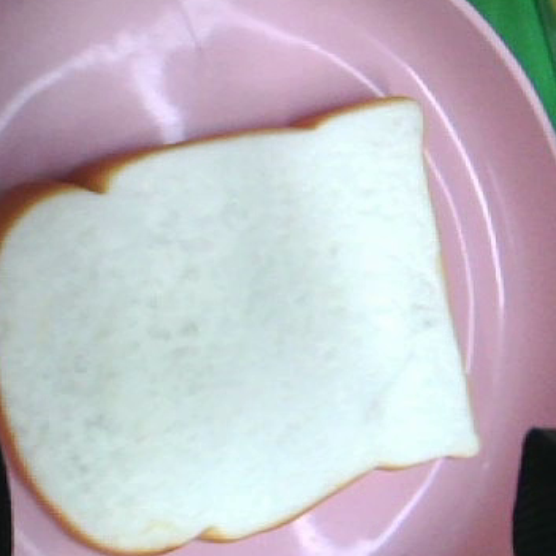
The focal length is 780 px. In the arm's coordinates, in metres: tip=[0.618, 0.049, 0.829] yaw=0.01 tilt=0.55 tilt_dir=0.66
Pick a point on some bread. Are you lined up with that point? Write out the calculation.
Bread: pixel (217, 333)
Going straight down, the gripper lands at: (124, 406)
Error right in the image ≈ 0.023 m
Error up in the image ≈ 0.017 m
Image right, in the arm's axes = (cos(yaw), sin(yaw)) = (cos(0.01), sin(0.01)) = (1.000, 0.010)
Image up, in the arm's axes = (-sin(yaw), cos(yaw)) = (-0.010, 1.000)
Move = error right × image right + error up × image up = 0.023 × (1.000, 0.010) + 0.017 × (-0.010, 1.000) = (0.023, 0.017) m
Target = tip + move = (0.618, 0.049) + (0.023, 0.017) = (0.641, 0.066) m
Length of the move = √(0.023² + 0.017²) = 0.029 m
Lined up (within 0.02 m)? 0.029 ≥ 0.02, so no
